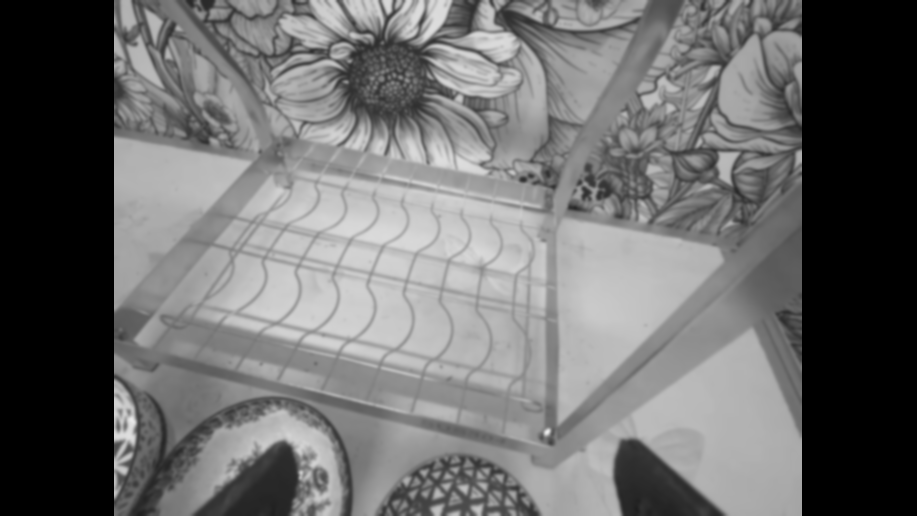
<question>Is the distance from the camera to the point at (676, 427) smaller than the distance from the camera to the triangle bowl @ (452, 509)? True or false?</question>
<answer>False.</answer>
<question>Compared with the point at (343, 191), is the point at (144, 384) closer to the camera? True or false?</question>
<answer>True.</answer>
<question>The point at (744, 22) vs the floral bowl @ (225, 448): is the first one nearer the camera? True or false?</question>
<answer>False.</answer>
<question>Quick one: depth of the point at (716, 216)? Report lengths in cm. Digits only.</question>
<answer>49.9</answer>
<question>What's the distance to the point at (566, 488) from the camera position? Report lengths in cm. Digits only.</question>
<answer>27.2</answer>
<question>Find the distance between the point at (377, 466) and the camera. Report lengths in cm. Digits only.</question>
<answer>27.0</answer>
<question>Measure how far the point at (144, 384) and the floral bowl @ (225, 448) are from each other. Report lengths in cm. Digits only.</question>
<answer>15.1</answer>
